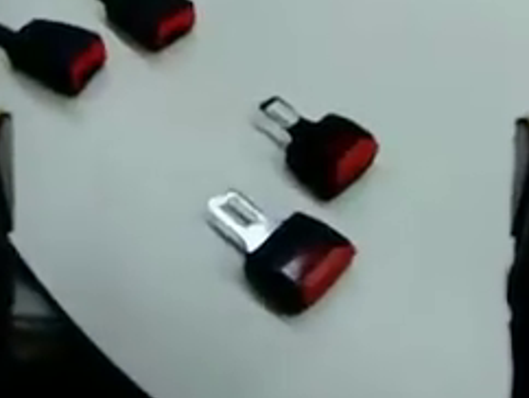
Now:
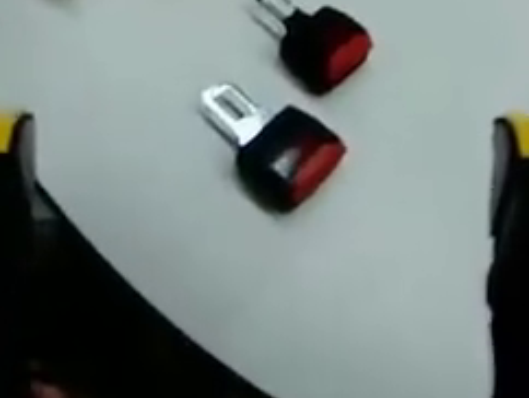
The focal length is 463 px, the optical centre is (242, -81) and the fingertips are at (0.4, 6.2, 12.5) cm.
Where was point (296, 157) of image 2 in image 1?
[305, 261]
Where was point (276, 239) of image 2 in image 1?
[286, 340]
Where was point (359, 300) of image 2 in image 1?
[374, 393]
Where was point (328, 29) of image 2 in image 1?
[334, 135]
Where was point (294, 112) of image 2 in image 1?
[301, 218]
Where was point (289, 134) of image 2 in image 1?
[297, 239]
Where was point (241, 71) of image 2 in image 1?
[247, 179]
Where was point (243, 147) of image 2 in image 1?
[251, 253]
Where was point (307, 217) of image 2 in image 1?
[317, 319]
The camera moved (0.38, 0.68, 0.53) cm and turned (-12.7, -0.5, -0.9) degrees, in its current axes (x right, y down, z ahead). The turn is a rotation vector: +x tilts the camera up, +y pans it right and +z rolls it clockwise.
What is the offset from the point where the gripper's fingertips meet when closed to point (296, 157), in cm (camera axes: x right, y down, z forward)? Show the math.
Same point in image 1: (305, 261)
Lens distortion: too large to triangulate
Depth by eye ≈ 22.4 cm
Right of the camera ≈ 2.8 cm
Down from the camera ≈ 12.8 cm
From the fingertips = (right, down, depth) - fingertips = (2.8, 12.8, 22.4) - (0.4, 6.2, 12.5) = (2.4, 6.6, 9.9) cm
Between the fingers? no
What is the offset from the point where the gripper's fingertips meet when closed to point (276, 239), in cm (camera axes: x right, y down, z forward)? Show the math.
Same point in image 1: (286, 340)
Lens distortion: too large to triangulate
Depth by eye ≈ 20.6 cm
Right of the camera ≈ 1.8 cm
Down from the camera ≈ 17.3 cm
From the fingertips = (right, down, depth) - fingertips = (1.8, 17.3, 20.6) - (0.4, 6.2, 12.5) = (1.4, 11.1, 8.1) cm
Between the fingers? no
